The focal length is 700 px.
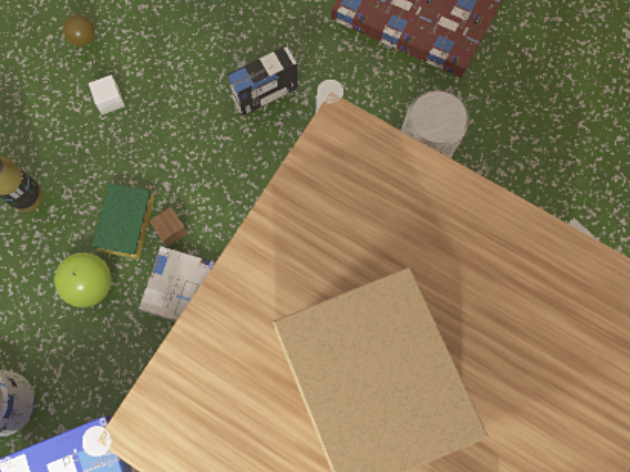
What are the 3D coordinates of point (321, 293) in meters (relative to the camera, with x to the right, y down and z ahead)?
(0.004, 0.040, 0.489)

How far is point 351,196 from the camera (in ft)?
1.666

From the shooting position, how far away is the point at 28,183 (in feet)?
2.877

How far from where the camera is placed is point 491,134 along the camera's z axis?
963 millimetres

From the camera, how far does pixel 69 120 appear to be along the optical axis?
0.958 meters

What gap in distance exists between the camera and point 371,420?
404 millimetres

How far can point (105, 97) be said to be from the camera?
93.1 cm

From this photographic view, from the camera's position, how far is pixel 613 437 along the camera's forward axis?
469mm

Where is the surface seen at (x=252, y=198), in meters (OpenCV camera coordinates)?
(-0.085, -0.051, 0.934)

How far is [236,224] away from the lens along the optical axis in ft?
3.031

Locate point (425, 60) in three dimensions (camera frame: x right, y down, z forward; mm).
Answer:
(152, -243, 985)

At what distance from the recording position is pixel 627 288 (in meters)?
0.495
